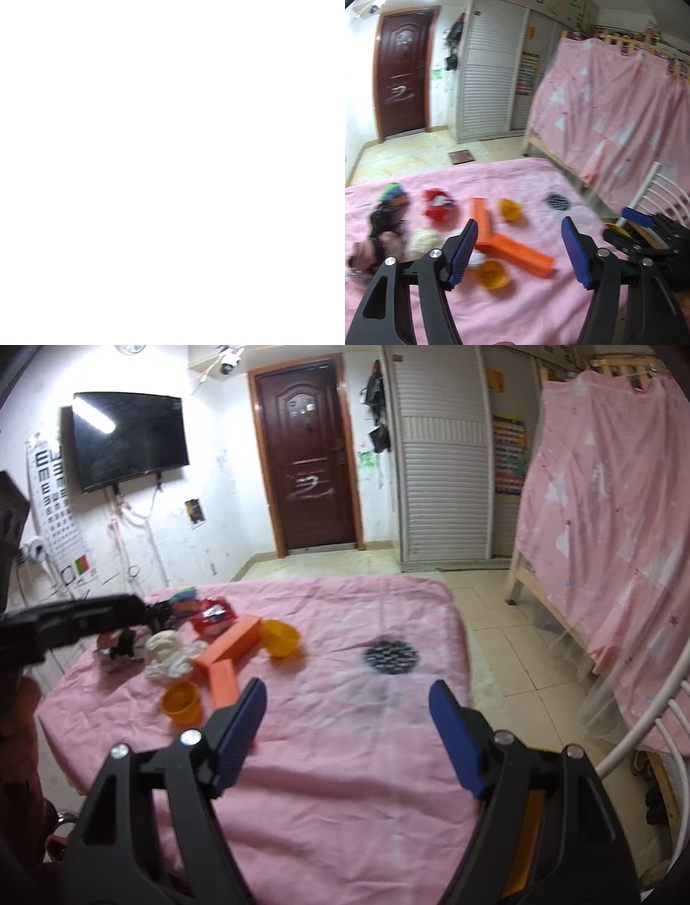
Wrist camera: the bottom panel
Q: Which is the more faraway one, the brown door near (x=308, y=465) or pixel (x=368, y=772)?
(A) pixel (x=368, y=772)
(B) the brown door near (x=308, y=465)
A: B
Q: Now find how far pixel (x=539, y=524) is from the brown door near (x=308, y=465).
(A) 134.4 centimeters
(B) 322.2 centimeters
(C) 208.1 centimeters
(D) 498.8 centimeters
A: C
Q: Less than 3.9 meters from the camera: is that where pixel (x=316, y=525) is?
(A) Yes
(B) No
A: A
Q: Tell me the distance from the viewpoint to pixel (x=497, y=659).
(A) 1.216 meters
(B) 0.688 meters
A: A
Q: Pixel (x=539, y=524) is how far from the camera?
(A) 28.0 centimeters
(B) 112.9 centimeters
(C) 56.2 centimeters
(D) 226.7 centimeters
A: B
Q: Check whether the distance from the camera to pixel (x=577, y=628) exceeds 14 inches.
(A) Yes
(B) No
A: A
